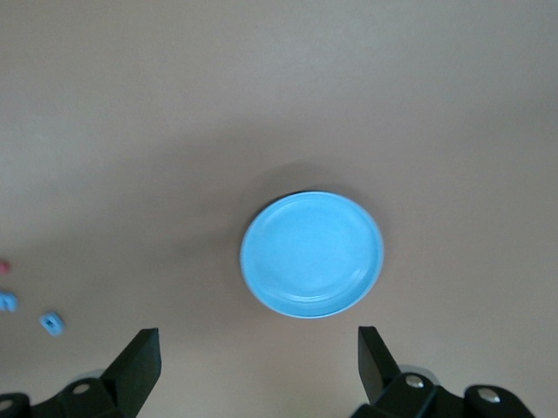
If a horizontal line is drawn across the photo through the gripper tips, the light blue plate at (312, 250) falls above it.
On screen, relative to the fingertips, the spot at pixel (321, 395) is lower.
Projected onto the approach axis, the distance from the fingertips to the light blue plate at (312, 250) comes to 32.7 centimetres.
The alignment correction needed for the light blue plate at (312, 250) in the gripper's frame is 6.0 centimetres to the right and 3.7 centimetres down.
